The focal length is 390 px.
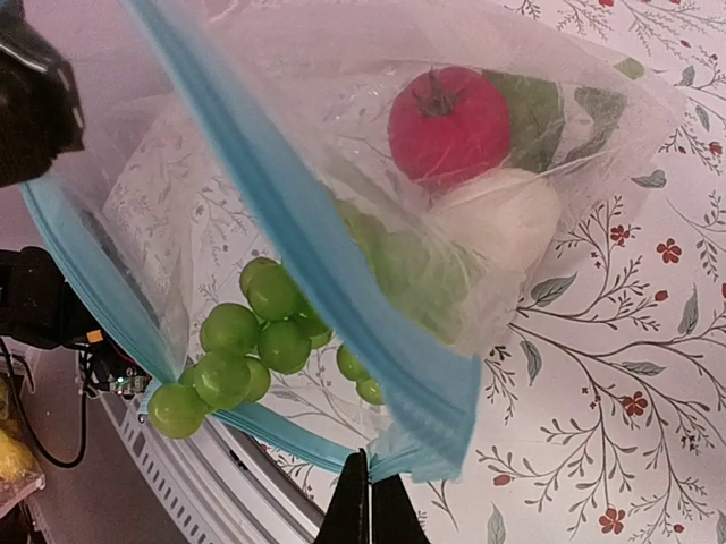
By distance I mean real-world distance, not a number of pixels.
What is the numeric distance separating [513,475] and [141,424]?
13.29 inches

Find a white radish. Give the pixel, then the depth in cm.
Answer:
(499, 215), 22.8 cm

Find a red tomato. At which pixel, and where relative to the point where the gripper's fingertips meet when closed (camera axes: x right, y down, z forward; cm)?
(448,125), offset (5.8, -15.4, 16.2)

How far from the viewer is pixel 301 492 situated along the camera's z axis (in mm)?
246

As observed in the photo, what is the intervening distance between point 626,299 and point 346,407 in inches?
7.59

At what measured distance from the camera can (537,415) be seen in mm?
201

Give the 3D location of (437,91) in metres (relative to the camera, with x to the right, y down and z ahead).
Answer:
(0.054, -0.131, 0.261)

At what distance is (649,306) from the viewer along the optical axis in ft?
0.618

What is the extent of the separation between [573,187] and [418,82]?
137mm

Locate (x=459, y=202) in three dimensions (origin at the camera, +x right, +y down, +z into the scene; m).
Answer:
(0.062, -0.043, 0.242)

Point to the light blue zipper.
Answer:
(323, 254)

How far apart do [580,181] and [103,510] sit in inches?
22.58

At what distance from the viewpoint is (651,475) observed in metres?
0.162

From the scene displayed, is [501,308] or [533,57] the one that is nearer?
[501,308]

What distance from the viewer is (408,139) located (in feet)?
0.872

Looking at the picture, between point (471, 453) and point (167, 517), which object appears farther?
point (167, 517)

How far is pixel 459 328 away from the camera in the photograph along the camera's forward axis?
22.0 cm

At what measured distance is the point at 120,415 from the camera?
0.338m

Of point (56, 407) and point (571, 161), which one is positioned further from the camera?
point (56, 407)

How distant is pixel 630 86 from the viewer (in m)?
0.218
